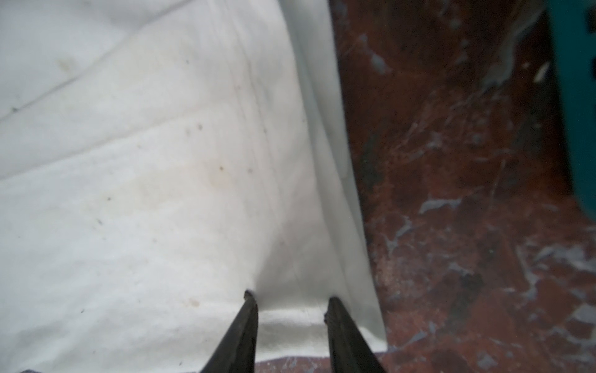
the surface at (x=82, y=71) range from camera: 7.4 centimetres.
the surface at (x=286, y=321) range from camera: 9.9 centimetres.
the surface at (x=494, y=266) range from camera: 8.4 centimetres.
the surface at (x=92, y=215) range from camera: 8.9 centimetres.
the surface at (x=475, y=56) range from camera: 6.9 centimetres.
